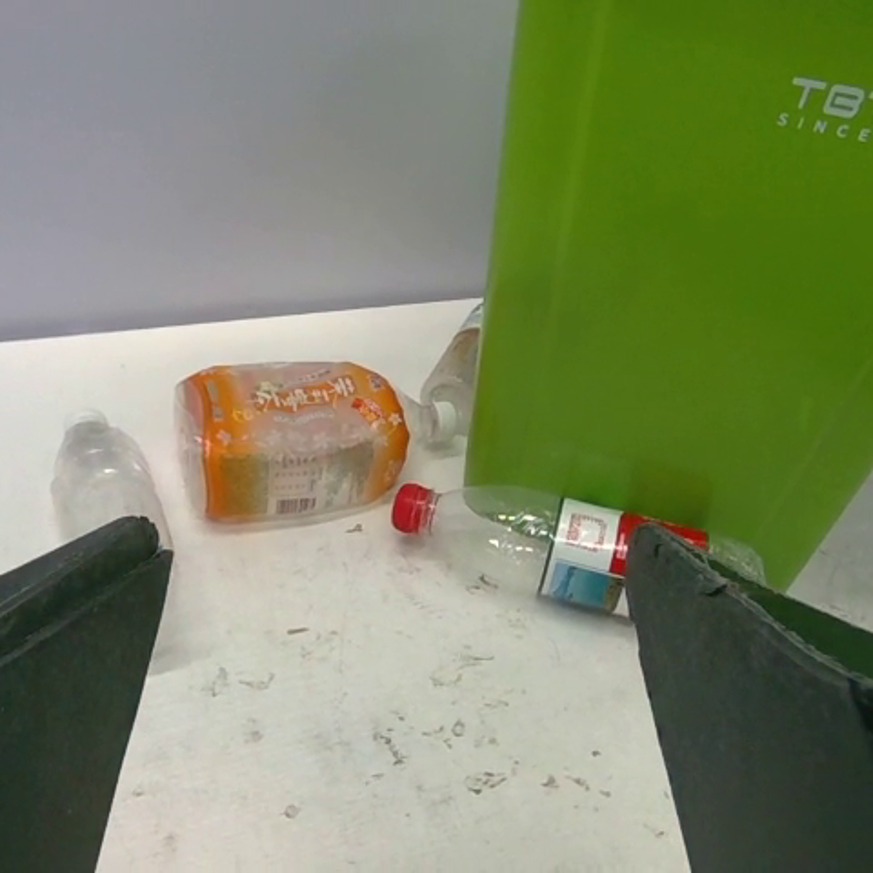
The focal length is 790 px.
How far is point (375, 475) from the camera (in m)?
0.54
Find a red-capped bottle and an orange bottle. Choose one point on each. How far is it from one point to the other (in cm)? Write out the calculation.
Red-capped bottle: at (542, 537), depth ≈ 47.9 cm
Orange bottle: at (288, 437), depth ≈ 51.4 cm
Gap across the image ≈ 17.2 cm
Depth gap = 51.4 - 47.9 = 3.5 cm
Straight-line distance = sqrt(gap across the image^2 + depth gap^2) = sqrt(17.2^2 + 3.5^2) = 17.6 cm
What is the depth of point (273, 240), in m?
0.70
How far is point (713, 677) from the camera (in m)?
0.10
